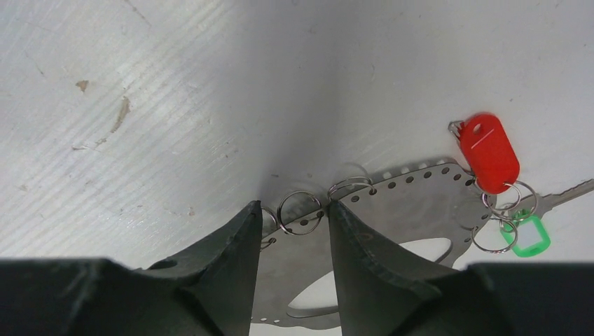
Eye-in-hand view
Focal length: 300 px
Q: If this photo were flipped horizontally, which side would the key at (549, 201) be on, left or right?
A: left
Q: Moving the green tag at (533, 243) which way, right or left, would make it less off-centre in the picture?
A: left
